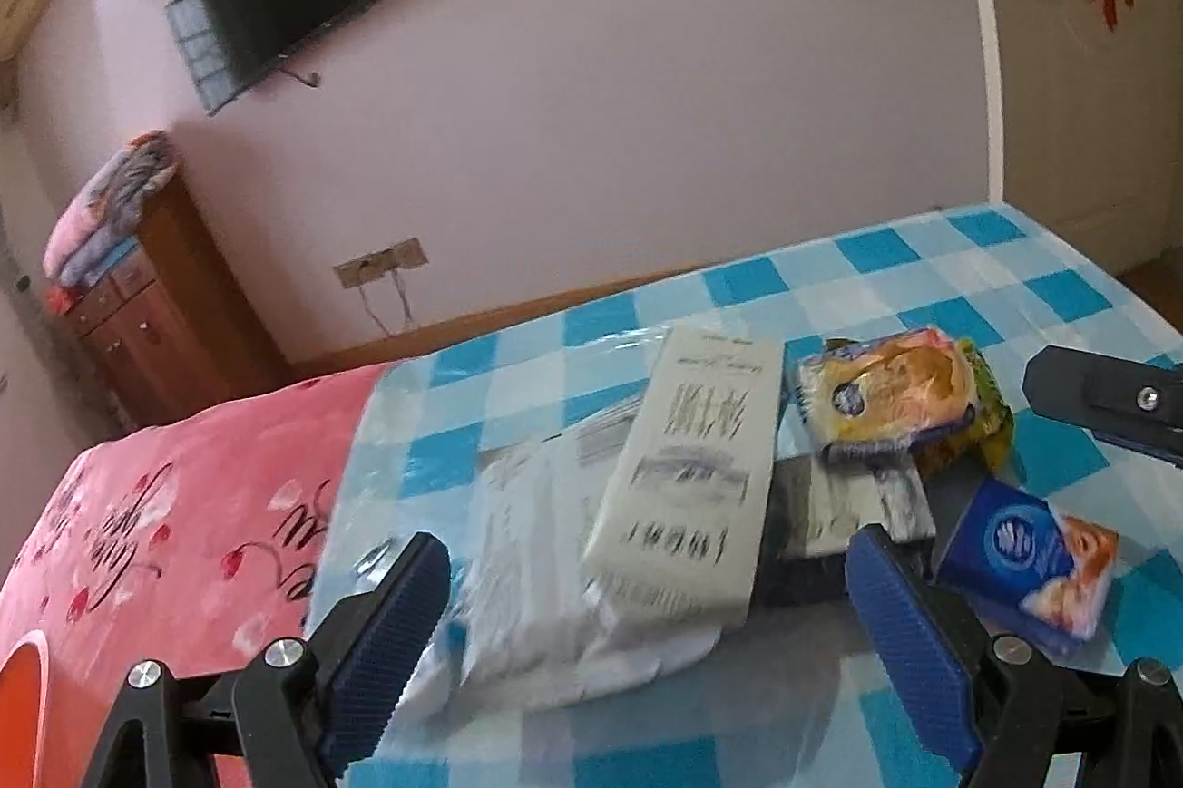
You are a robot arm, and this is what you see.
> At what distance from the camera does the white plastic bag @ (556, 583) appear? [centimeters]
About 18.9 cm
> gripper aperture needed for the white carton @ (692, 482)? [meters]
About 0.053 m
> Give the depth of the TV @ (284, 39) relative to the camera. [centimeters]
About 101.2 cm
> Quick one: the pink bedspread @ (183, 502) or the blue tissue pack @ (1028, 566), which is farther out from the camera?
The pink bedspread
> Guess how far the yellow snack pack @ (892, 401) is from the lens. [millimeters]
About 219 mm
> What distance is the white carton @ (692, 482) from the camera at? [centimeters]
About 18.3 cm
